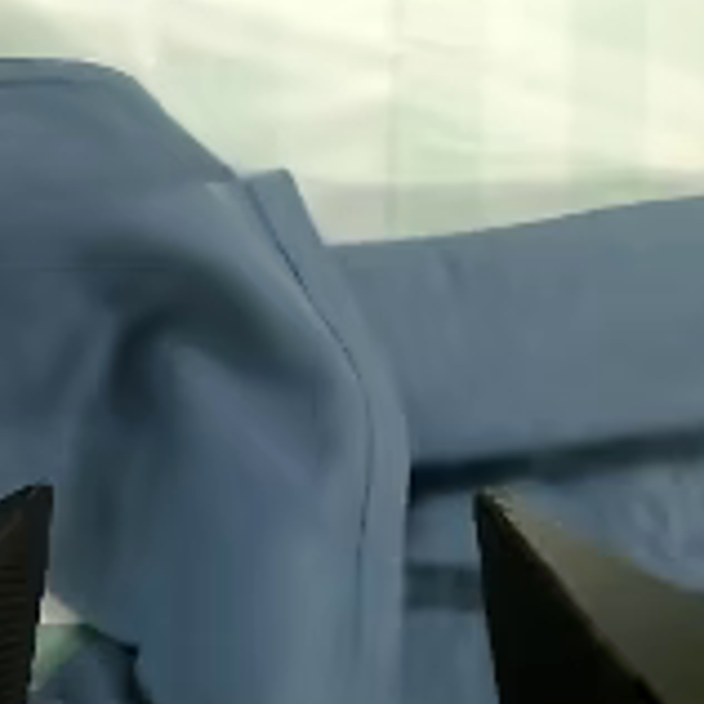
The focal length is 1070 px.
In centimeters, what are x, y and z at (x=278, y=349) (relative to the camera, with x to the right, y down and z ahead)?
(-2.0, -0.1, 29.6)

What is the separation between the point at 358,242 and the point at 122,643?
13.7cm

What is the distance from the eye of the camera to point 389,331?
13.31 inches

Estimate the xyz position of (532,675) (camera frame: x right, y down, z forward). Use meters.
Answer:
(0.017, 0.031, 0.104)

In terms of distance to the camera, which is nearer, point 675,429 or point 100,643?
point 100,643

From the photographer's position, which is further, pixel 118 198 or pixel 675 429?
pixel 675 429

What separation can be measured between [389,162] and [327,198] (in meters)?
0.027

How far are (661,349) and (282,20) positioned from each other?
0.187 meters

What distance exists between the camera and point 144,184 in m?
0.284

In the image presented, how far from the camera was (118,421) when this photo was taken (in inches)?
11.07

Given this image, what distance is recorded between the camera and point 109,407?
0.919 ft

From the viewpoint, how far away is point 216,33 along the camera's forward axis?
0.997 ft

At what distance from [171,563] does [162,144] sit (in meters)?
0.114

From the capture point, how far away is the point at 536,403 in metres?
0.365

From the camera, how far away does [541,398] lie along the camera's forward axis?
366 mm

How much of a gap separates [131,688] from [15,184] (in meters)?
0.135

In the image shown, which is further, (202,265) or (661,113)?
(661,113)

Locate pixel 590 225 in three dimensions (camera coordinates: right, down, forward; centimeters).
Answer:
(8.5, -4.5, 38.8)

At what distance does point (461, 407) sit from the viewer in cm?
34.8

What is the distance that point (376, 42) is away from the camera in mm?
337

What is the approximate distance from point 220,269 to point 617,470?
17.7 centimetres
